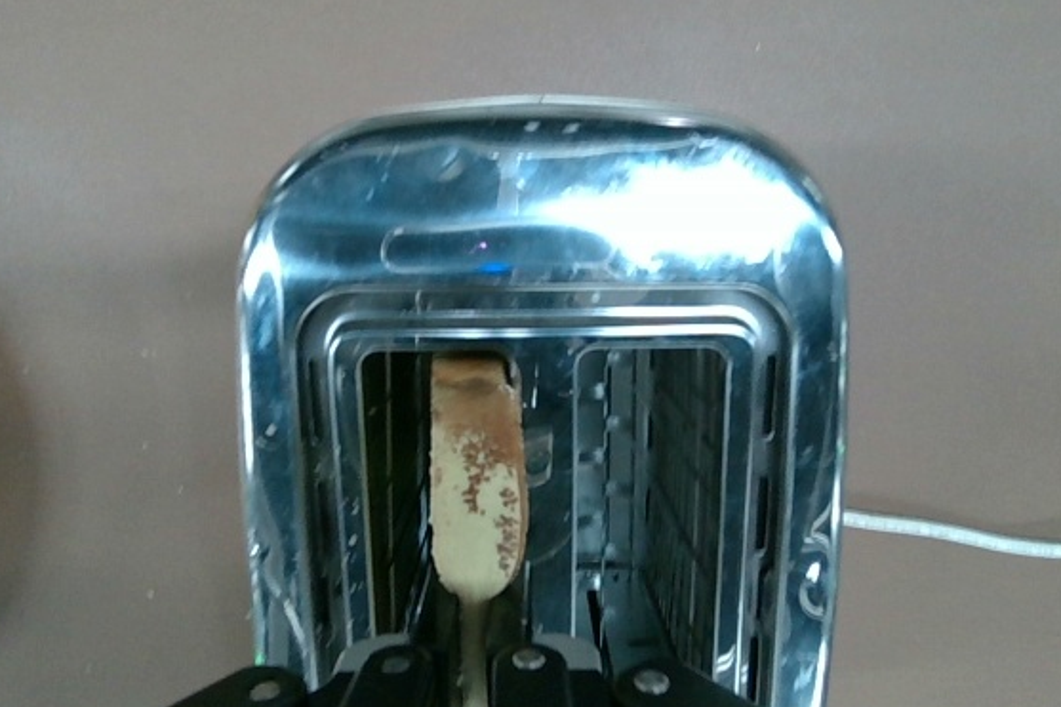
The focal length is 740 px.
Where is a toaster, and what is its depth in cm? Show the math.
Location: (640, 254)
Edge pixels: (240, 382), (842, 428)
Size in pixels = sqrt((842 - 240)**2 + (428 - 382)**2) = 604 px
Actual size ~ 14.7 cm
Distance = focal length * actual size / size in pixels = 740 * 14.7 / 604 = 18.0 cm
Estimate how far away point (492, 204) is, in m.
0.17
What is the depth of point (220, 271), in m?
0.35
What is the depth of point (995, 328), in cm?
35.8
